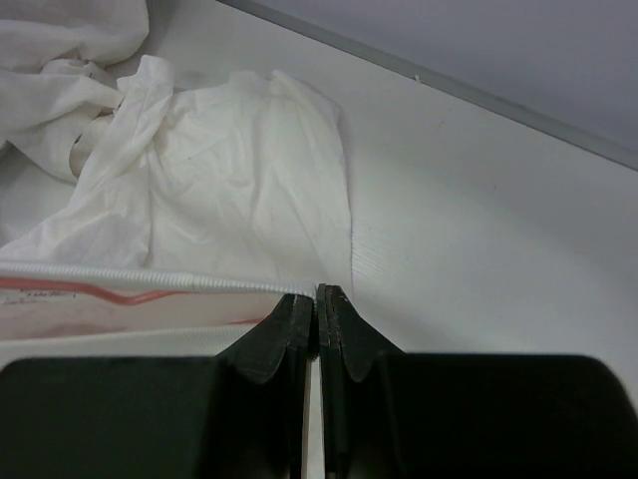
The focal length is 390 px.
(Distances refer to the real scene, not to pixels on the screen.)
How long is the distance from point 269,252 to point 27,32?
0.40 metres

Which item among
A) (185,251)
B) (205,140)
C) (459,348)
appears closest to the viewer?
(459,348)

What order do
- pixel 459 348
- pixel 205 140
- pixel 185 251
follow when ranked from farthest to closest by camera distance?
pixel 205 140 → pixel 185 251 → pixel 459 348

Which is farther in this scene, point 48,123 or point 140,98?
point 140,98

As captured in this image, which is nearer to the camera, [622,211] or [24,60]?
[622,211]

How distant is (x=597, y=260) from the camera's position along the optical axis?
0.41m

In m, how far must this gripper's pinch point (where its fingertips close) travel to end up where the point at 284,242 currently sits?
0.31

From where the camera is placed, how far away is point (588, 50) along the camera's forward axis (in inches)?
15.30

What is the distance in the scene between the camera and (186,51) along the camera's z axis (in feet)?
1.90

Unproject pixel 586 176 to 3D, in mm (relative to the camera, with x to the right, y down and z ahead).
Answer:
(306, -70, 438)

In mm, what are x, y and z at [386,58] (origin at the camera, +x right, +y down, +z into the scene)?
(98, -248, 539)

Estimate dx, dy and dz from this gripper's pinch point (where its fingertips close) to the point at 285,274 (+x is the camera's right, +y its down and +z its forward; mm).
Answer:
(-34, 21, 295)

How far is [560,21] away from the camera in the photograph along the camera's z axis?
1.249ft

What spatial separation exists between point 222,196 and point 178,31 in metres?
0.30

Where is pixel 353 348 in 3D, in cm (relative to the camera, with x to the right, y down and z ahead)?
(0.8, 2.3, 8.2)

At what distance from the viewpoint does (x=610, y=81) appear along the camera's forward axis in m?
0.40

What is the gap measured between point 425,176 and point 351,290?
163 mm

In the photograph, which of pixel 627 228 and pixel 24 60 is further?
pixel 24 60

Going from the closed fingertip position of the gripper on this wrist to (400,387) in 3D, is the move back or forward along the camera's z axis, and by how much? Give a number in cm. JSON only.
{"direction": "back", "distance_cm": 11.2}

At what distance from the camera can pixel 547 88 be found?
45.2cm

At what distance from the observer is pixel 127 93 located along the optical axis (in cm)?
53.5

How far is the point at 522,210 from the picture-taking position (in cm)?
43.4

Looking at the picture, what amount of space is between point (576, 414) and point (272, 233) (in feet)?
1.44

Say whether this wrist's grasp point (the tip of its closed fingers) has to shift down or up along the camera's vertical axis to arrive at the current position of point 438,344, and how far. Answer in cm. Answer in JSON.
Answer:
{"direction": "down", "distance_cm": 8.8}

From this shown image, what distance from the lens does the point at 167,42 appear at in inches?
23.27

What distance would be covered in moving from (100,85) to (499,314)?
0.56 metres

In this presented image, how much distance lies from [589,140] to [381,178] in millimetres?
247
